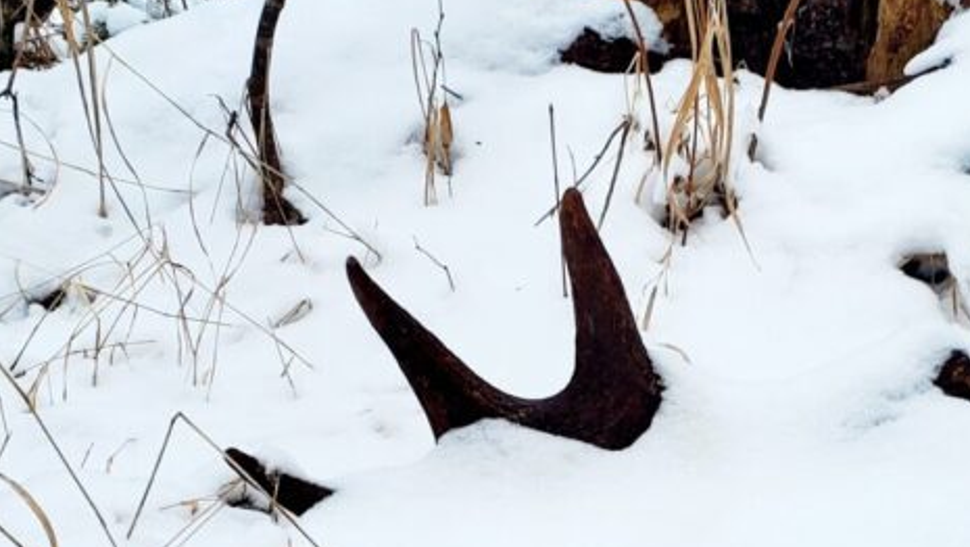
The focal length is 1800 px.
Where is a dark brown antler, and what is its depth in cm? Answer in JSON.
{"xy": [597, 355], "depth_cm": 144.7}
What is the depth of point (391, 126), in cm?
196.7
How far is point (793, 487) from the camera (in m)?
1.402
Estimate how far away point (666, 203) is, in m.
1.807
